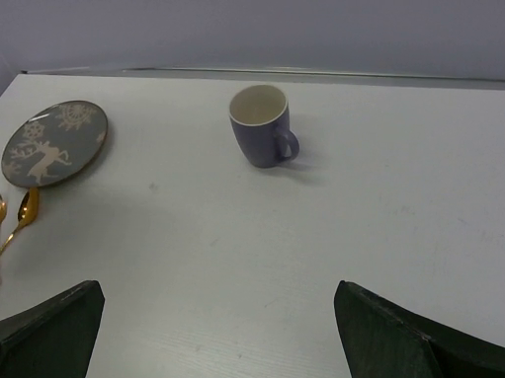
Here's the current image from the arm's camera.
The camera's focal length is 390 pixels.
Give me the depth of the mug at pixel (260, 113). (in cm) approximately 53.5cm
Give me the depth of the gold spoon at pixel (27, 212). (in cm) approximately 63.5cm
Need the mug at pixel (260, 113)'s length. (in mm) approximately 113mm
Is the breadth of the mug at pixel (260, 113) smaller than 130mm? yep
